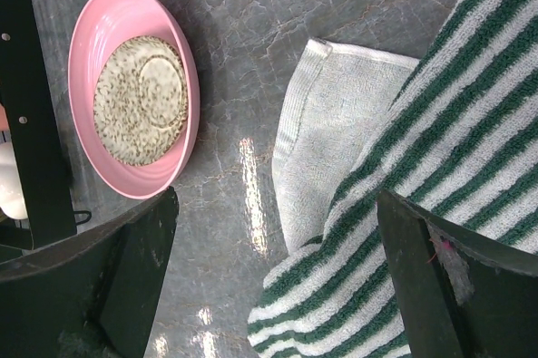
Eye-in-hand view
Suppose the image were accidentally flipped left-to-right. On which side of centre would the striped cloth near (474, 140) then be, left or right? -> Left.
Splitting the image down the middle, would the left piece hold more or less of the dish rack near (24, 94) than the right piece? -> More.
